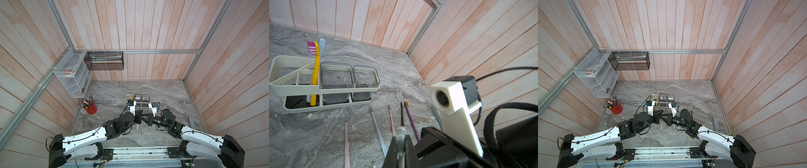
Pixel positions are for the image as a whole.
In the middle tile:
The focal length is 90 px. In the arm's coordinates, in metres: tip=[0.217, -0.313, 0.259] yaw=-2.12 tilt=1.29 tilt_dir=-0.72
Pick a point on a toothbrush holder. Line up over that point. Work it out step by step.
Toothbrush holder: at (298, 88)
Going straight down, the gripper lands at: (354, 166)
Error right in the picture ~ -0.163 m
Error up in the picture ~ 0.102 m
Picture right, in the arm's axes = (cos(yaw), sin(yaw)) = (cos(-2.12), sin(-2.12)) = (-0.522, -0.853)
Picture up, in the arm's axes = (-sin(yaw), cos(yaw)) = (0.853, -0.522)
Move = error right * picture right + error up * picture up = -0.163 * (-0.522, -0.853) + 0.102 * (0.853, -0.522) = (0.172, 0.086) m
Goal = tip + move = (0.217, -0.313) + (0.172, 0.086) = (0.389, -0.227) m
Length of the move = sqrt(0.172**2 + 0.086**2) = 0.192 m
Lined up to begin with (within 0.02 m)? 0.192 >= 0.02, so no
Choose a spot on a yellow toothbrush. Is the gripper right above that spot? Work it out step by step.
Yellow toothbrush: at (315, 69)
Going straight down, the gripper lands at: (354, 166)
Error right in the picture ~ -0.150 m
Error up in the picture ~ 0.137 m
Picture right, in the arm's axes = (cos(yaw), sin(yaw)) = (cos(-2.12), sin(-2.12)) = (-0.522, -0.853)
Picture up, in the arm's axes = (-sin(yaw), cos(yaw)) = (0.853, -0.522)
Move = error right * picture right + error up * picture up = -0.150 * (-0.522, -0.853) + 0.137 * (0.853, -0.522) = (0.195, 0.056) m
Goal = tip + move = (0.217, -0.313) + (0.195, 0.056) = (0.412, -0.257) m
Length of the move = sqrt(0.195**2 + 0.056**2) = 0.203 m
Lined up (within 0.02 m)? 0.203 >= 0.02, so no
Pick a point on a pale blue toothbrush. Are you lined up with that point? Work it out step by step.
Pale blue toothbrush: at (321, 43)
Going straight down, the gripper lands at: (354, 166)
Error right in the picture ~ -0.148 m
Error up in the picture ~ 0.157 m
Picture right, in the arm's axes = (cos(yaw), sin(yaw)) = (cos(-2.12), sin(-2.12)) = (-0.522, -0.853)
Picture up, in the arm's axes = (-sin(yaw), cos(yaw)) = (0.853, -0.522)
Move = error right * picture right + error up * picture up = -0.148 * (-0.522, -0.853) + 0.157 * (0.853, -0.522) = (0.211, 0.044) m
Goal = tip + move = (0.217, -0.313) + (0.211, 0.044) = (0.428, -0.269) m
Length of the move = sqrt(0.211**2 + 0.044**2) = 0.216 m
Lined up (within 0.02 m)? 0.216 >= 0.02, so no
